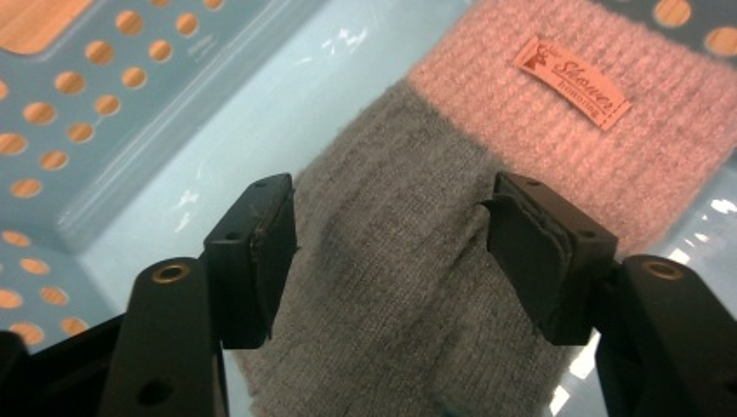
Estimate the physical length of the small sewn label from the picture. Answer in centimetres. Roughly is fine. Leave out the unit.
4

